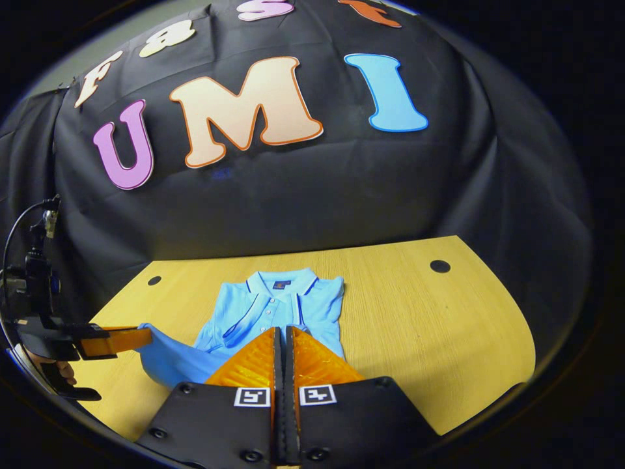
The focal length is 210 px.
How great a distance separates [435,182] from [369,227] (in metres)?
0.251

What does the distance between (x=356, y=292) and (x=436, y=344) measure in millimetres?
214

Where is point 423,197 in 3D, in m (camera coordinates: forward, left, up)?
(0.525, -0.319, 0.120)

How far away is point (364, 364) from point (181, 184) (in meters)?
0.618

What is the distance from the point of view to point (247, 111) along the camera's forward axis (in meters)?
0.391

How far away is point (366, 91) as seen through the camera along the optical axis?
0.389 m

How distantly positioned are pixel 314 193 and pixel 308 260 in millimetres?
201

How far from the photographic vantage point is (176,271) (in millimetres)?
546

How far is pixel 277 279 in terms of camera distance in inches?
19.19

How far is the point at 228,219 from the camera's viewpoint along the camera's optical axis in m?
0.533

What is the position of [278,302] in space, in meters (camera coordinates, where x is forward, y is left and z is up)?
(0.407, 0.068, -0.160)

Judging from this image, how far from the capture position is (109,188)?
399 mm

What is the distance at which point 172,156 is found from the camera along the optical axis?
0.419 metres

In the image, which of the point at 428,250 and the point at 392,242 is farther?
the point at 392,242

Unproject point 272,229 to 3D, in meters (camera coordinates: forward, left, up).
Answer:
(0.556, 0.108, 0.015)

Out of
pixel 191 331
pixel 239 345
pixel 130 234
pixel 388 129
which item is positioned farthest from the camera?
pixel 130 234

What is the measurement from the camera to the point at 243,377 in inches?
2.83

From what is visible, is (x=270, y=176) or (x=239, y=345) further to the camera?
(x=270, y=176)

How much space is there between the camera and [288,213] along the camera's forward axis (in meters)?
0.533

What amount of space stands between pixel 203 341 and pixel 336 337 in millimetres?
245

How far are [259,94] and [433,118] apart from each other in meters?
0.459

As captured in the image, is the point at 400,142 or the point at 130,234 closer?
the point at 400,142

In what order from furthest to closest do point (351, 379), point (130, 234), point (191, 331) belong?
point (130, 234)
point (191, 331)
point (351, 379)
